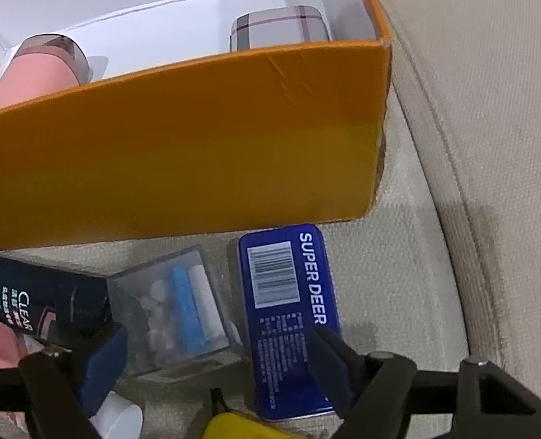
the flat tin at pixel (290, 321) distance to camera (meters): 0.19
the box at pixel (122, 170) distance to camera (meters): 0.16
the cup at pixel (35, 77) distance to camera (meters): 0.23
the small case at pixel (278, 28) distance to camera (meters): 0.25
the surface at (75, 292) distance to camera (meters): 0.19
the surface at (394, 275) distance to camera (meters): 0.21
